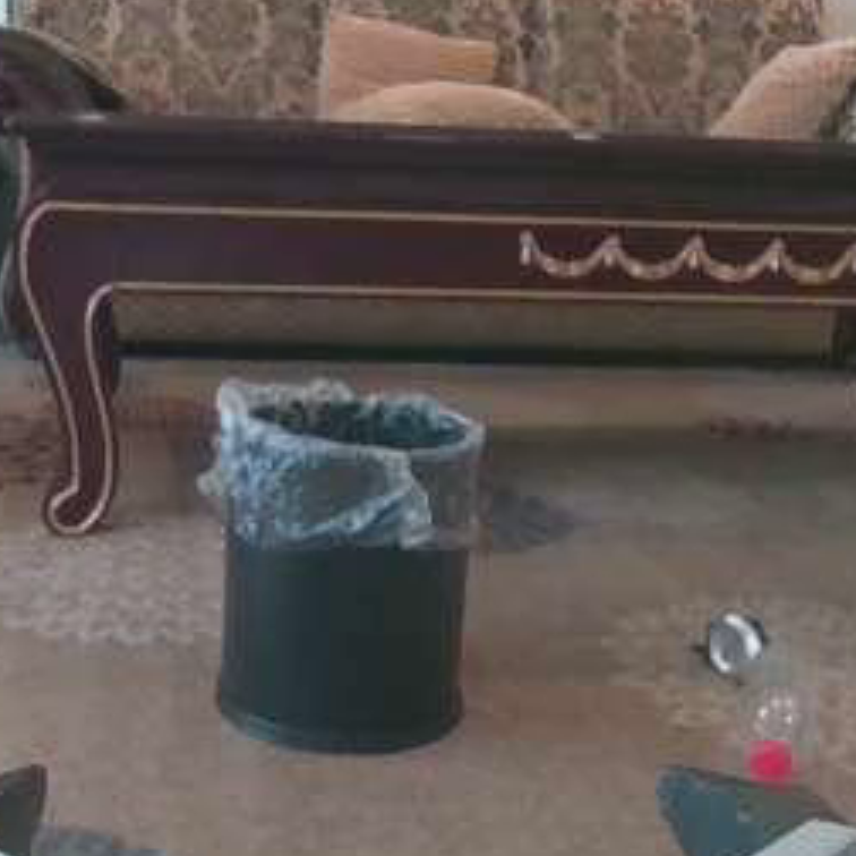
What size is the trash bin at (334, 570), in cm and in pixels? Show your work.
Physical size ≈ 33.5 cm
Endpoints: (319, 750), (350, 391)
Size in pixels = √((350 - 319)² + (750 - 391)²) = 360 px
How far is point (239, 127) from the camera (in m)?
1.542
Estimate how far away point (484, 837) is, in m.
1.014
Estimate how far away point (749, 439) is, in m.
2.341
